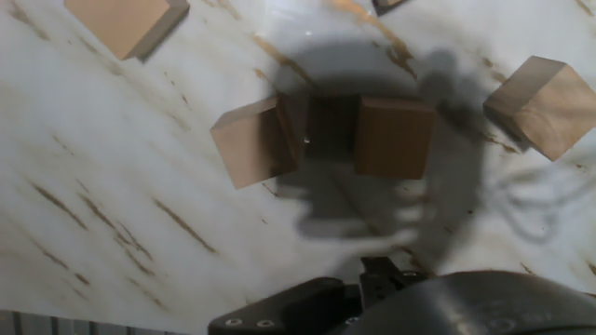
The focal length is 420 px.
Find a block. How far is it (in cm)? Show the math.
Location: (543, 102)
Opposite edges: (514, 73), (579, 139)
Apparent span = sqrt((579 - 514)**2 + (139 - 73)**2) = 93 px
Actual span ~ 7.9 cm
Distance = focal length * actual span / apparent span = 420 * 7.9 / 93 = 35.7 cm
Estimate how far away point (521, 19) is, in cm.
37.0
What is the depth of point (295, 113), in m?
0.404
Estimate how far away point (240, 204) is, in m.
0.440
